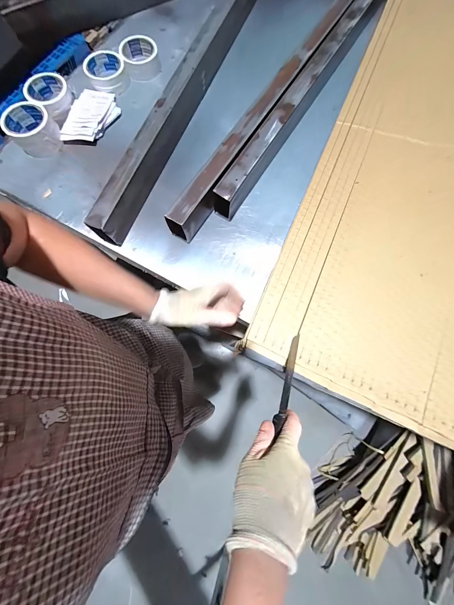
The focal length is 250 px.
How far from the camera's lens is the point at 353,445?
4.143 feet

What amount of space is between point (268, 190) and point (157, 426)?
20.23 inches

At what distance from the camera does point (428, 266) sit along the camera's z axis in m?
0.419

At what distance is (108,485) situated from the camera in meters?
0.245

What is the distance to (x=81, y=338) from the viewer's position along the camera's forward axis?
0.254 m

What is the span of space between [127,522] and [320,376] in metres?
0.304

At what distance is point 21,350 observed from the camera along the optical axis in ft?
0.653

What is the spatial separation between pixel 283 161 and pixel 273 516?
0.648m

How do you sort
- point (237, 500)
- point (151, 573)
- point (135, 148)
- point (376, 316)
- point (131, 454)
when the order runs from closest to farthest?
point (237, 500) < point (131, 454) < point (376, 316) < point (135, 148) < point (151, 573)

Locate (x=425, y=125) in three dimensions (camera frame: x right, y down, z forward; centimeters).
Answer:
(41.4, -37.0, 47.2)

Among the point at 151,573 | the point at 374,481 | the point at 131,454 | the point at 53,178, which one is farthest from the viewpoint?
the point at 151,573

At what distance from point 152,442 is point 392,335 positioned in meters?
0.394

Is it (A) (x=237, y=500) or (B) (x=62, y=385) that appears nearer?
(B) (x=62, y=385)

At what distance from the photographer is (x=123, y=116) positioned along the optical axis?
0.613m

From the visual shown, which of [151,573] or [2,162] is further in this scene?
[151,573]

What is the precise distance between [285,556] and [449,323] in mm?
410

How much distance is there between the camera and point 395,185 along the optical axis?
0.449 metres

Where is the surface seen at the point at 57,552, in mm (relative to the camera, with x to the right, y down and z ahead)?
(-120, 177, 192)

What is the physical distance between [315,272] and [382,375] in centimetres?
19.5

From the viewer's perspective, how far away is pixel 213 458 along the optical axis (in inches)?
48.05

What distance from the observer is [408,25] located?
0.518 m

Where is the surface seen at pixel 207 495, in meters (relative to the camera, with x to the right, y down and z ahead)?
(-0.090, 0.952, 1.290)

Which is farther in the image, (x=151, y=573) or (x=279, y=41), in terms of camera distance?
(x=151, y=573)
